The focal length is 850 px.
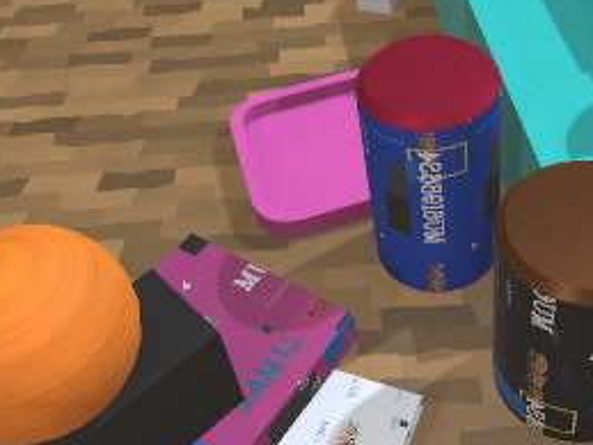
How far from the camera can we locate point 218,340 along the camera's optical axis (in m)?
0.336

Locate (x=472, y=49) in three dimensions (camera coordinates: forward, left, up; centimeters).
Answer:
(37.9, -8.1, 7.9)

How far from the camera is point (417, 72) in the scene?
0.374m

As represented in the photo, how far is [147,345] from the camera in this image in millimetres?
334

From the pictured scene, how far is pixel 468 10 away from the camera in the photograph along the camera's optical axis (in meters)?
0.491

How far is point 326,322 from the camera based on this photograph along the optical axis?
0.390m

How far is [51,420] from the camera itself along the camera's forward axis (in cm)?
28.1

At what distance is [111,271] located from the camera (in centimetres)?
29.4

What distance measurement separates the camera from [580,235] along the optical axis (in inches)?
12.36
